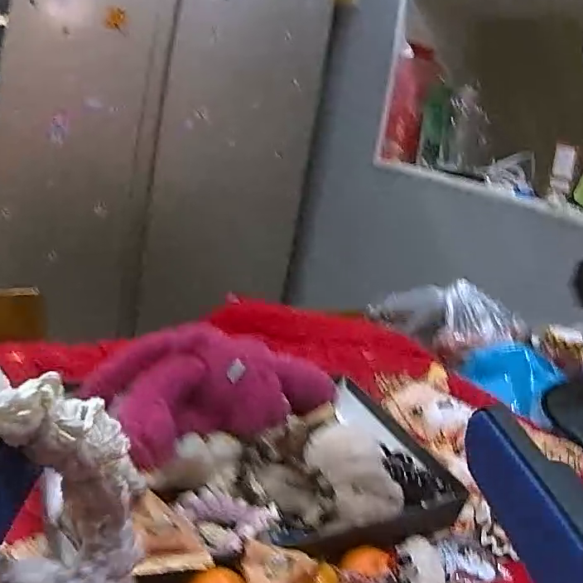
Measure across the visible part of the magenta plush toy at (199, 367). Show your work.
Actual size ≈ 8.2 cm
Edge pixels: (185, 324), (220, 432)
Size in pixels = √((220 - 185)² + (432 - 324)²) = 114 px
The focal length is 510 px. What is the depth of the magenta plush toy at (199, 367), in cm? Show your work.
Distance from the camera = focal length × actual size / size in pixels = 510 × 8.2 / 114 = 36.7 cm
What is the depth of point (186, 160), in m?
1.345
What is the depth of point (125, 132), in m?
1.253
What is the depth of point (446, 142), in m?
1.165
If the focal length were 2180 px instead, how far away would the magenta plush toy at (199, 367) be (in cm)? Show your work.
Distance from the camera = focal length × actual size / size in pixels = 2180 × 8.2 / 114 = 156.8 cm
